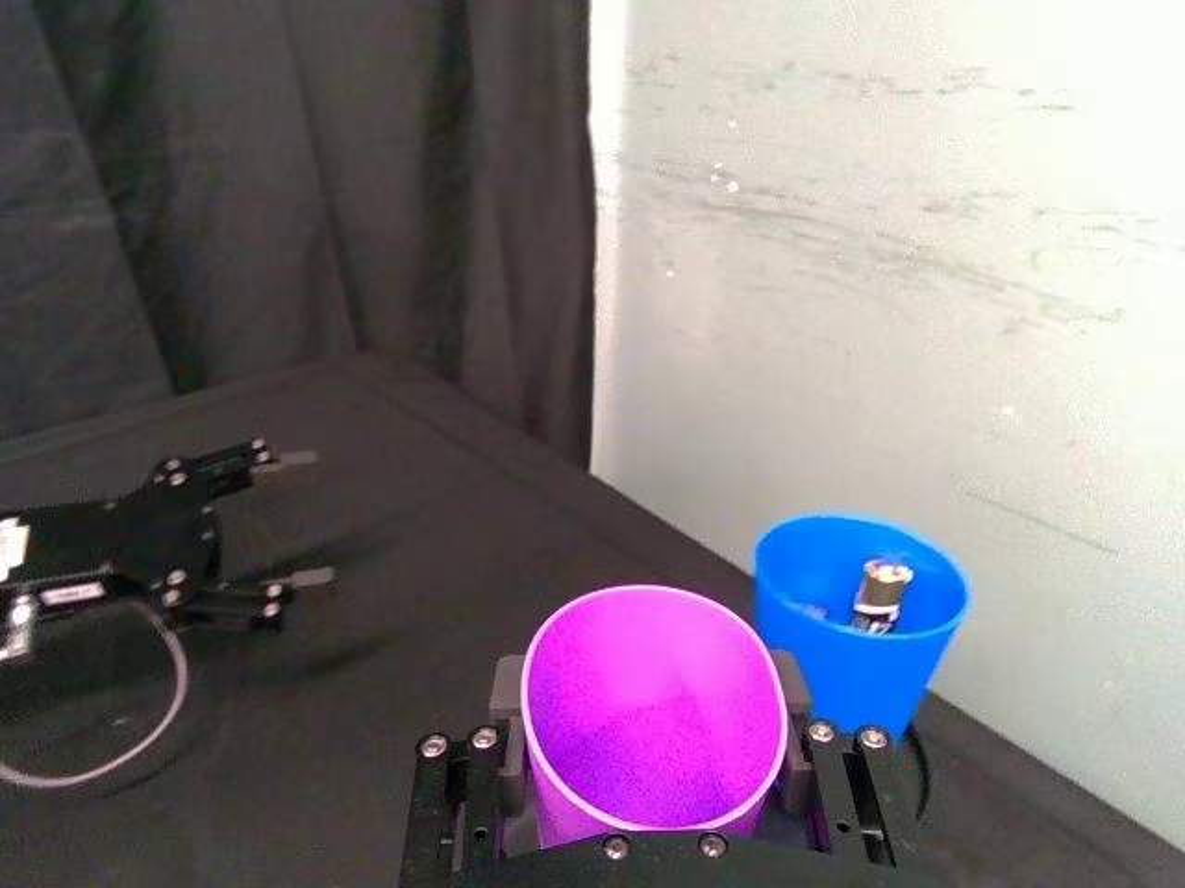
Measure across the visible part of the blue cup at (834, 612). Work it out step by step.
Physical size: about 5.8 cm
Edges: (753, 572), (939, 664)
Size in pixels = sqrt((939 - 753)^2 + (664 - 572)^2) = 208 px
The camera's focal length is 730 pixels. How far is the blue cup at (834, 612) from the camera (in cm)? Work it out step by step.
Depth = focal length * physical size / size in pixels = 730 * 5.8 / 208 = 20.4 cm
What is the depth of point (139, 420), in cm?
69.5
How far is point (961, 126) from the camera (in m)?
0.569
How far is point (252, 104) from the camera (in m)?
0.674
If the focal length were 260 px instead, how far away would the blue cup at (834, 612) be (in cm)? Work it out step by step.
Depth = focal length * physical size / size in pixels = 260 * 5.8 / 208 = 7.2 cm
